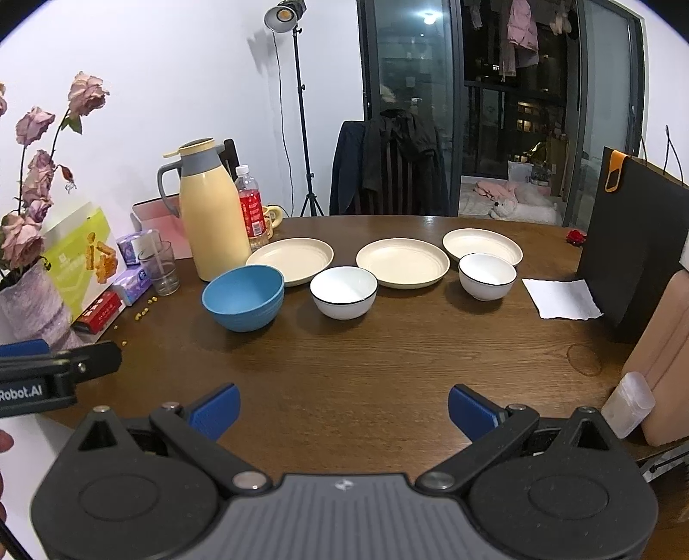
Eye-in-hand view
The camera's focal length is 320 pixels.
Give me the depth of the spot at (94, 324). Roughly 0.518 m
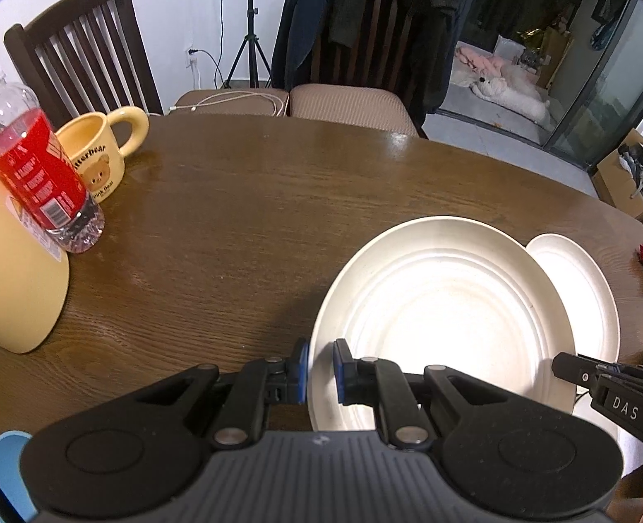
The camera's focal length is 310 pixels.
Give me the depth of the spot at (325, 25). Roughly 0.723 m
